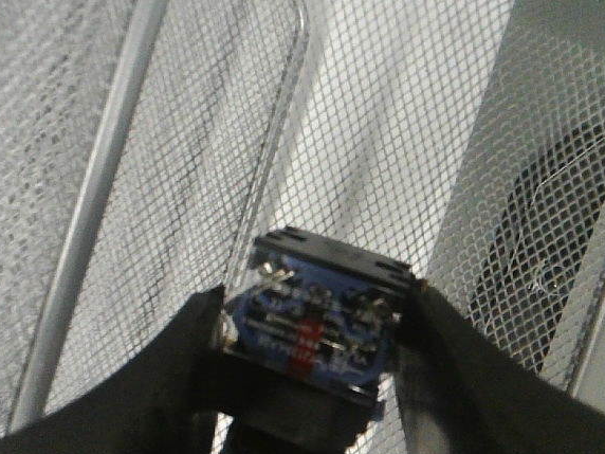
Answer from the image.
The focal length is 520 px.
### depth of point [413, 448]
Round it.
Point [413, 448] is at a depth of 4 in.

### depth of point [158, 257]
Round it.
Point [158, 257] is at a depth of 11 in.

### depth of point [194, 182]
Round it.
Point [194, 182] is at a depth of 11 in.

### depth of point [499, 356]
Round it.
Point [499, 356] is at a depth of 3 in.

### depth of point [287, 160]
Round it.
Point [287, 160] is at a depth of 11 in.

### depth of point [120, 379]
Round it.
Point [120, 379] is at a depth of 3 in.

